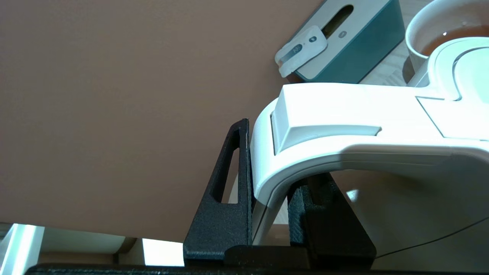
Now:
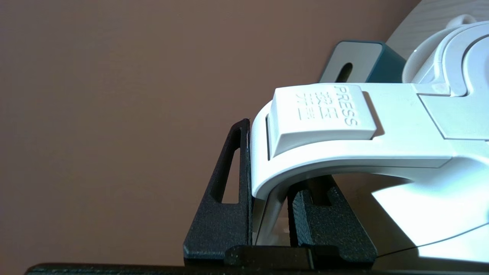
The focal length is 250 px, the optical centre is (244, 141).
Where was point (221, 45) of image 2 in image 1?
out of view
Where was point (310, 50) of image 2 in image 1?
out of view
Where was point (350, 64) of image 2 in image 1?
[350, 6]
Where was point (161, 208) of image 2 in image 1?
[90, 107]
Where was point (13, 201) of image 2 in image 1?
out of view
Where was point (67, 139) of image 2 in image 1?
out of view
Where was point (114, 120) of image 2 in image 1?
out of view
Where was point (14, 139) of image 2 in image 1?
out of view
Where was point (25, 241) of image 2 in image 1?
out of view
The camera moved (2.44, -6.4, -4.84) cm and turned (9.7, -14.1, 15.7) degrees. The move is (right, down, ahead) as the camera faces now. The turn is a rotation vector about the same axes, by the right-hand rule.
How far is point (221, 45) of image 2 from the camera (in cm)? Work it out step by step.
Same point in image 1: out of view, so can't triangulate
Depth by eye ≈ 42.1 cm
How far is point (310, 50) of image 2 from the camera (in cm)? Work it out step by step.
Same point in image 1: out of view, so can't triangulate
Depth by eye ≈ 46.7 cm
